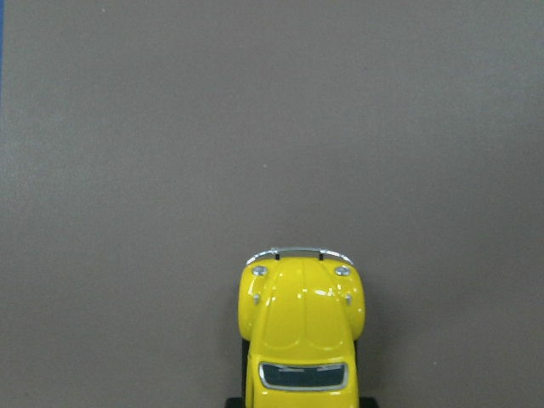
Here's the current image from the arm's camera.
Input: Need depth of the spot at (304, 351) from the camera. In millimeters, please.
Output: 126
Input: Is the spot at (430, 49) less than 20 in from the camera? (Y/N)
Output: Y
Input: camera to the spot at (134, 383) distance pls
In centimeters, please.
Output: 16.9
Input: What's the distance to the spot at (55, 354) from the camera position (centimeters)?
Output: 17.1
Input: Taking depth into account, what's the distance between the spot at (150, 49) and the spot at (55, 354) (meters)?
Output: 0.153
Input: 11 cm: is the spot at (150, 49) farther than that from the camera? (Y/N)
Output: Y
